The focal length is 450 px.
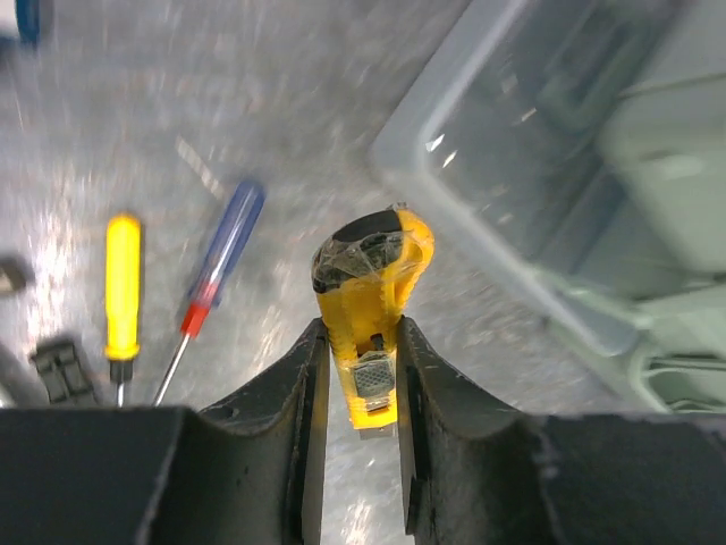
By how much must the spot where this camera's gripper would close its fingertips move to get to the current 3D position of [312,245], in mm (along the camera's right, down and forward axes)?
(-38, -39, 162)

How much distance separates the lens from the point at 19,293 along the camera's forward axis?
0.248m

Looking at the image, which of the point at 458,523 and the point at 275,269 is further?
the point at 275,269

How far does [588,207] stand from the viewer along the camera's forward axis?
16.09 inches

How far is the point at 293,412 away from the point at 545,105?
365 millimetres

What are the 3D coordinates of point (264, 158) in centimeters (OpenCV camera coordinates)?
(-6.8, -7.4, 28.6)

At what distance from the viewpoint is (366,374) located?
152 millimetres

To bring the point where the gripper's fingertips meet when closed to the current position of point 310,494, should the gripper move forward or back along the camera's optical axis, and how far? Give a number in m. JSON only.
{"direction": "back", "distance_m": 0.056}

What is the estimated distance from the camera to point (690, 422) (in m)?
0.034

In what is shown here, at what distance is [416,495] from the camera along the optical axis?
0.087 m

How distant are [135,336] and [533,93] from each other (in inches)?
13.49

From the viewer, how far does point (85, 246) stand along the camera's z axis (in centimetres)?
25.6

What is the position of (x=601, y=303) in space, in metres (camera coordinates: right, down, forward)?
(0.133, 0.017, 0.253)

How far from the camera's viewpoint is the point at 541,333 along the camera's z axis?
1.376ft

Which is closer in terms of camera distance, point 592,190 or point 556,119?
point 556,119

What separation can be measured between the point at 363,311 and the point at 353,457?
273 mm

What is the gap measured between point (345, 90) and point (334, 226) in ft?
0.301

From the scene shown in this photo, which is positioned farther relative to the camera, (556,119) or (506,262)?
(556,119)

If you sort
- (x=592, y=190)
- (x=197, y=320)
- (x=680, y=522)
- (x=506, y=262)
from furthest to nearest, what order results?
(x=592, y=190) → (x=197, y=320) → (x=506, y=262) → (x=680, y=522)

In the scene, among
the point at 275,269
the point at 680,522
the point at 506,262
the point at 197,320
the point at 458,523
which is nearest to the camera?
the point at 680,522

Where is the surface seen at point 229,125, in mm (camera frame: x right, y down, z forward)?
(-86, -91, 273)

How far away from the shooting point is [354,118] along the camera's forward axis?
0.995 ft

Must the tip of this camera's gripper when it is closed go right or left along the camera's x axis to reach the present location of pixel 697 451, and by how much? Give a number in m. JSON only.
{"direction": "right", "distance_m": 0.026}

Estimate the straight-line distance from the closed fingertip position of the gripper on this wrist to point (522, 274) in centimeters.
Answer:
14.5

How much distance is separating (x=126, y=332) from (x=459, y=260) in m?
0.245

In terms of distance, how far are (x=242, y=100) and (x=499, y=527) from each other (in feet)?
0.916

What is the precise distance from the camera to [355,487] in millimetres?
371
